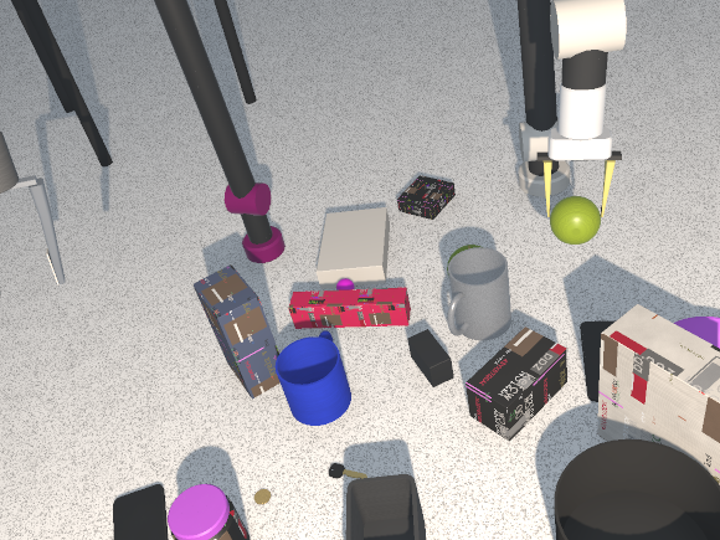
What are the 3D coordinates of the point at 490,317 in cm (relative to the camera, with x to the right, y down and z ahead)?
(18.8, 6.8, 105.4)

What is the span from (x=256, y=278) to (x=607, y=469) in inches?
26.98

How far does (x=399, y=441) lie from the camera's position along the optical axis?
0.98 meters

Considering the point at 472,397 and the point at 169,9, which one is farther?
the point at 169,9

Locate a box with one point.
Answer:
(426, 198)

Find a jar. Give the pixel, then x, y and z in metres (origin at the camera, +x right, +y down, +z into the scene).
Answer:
[209, 529], at (-0.167, 0.288, 0.816)

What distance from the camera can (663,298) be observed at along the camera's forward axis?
3.548 feet

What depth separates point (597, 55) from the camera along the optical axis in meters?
0.87

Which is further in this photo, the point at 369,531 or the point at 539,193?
the point at 539,193

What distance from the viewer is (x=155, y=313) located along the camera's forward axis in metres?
1.27

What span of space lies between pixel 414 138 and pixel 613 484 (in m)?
0.90

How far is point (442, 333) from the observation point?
1110 millimetres

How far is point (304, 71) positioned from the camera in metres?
1.91

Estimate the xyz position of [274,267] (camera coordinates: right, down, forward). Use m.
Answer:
(-0.151, -0.004, 1.308)

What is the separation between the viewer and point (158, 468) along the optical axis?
1015 mm

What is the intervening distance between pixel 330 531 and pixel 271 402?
0.23 m

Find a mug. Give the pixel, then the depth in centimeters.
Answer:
(312, 368), 107.1 centimeters

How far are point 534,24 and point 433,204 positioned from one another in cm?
34.1

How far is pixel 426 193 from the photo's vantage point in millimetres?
1344
